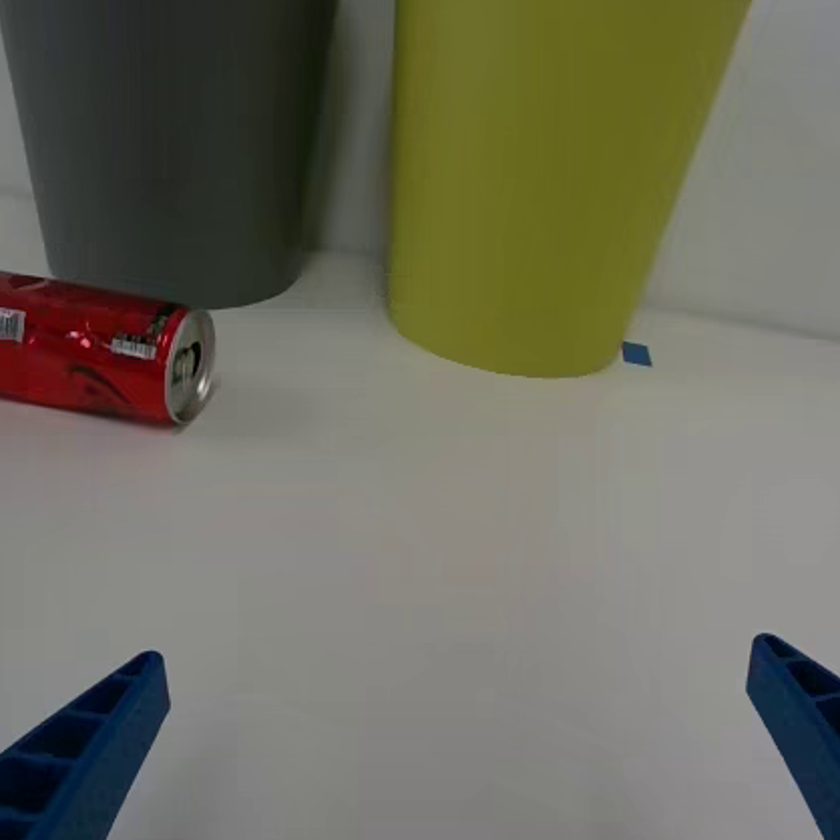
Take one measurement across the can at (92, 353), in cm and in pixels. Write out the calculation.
Actual span ≈ 5.4 cm
Opposite edges: (82, 412), (103, 291)
Apparent span = √((103 - 82)² + (412 - 291)²) = 123 px
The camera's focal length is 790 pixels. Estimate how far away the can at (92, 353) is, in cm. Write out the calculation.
Depth = focal length · actual span / apparent span = 790 · 5.4 / 123 = 34.7 cm
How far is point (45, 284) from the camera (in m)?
0.34
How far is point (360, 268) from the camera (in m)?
0.59
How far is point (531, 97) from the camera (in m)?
0.38
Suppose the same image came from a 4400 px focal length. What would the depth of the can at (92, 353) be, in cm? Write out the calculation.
Depth = focal length · actual span / apparent span = 4400 · 5.4 / 123 = 193.2 cm
